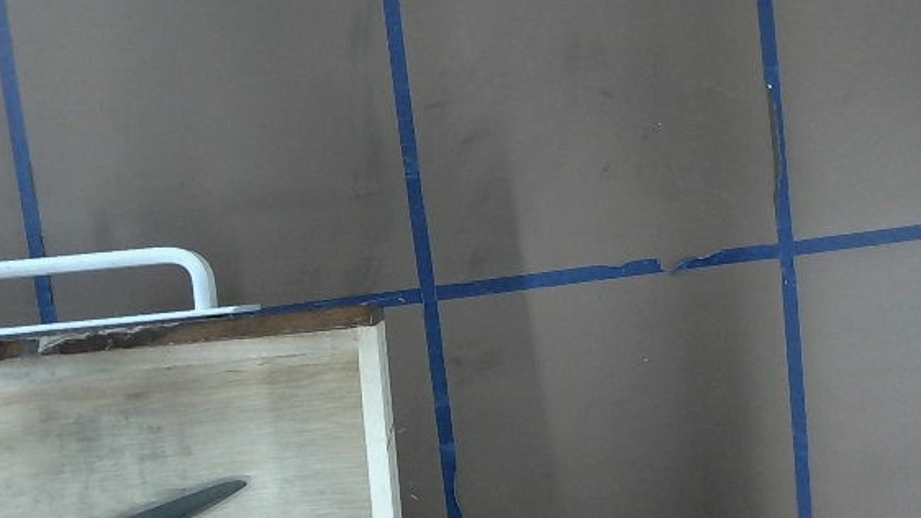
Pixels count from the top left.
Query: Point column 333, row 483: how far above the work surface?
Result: around 5.1 inches
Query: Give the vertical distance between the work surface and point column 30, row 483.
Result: around 4.9 inches
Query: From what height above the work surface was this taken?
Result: around 19.5 inches
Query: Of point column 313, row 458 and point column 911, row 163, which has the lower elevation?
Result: point column 911, row 163
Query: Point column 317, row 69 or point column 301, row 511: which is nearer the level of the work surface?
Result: point column 317, row 69
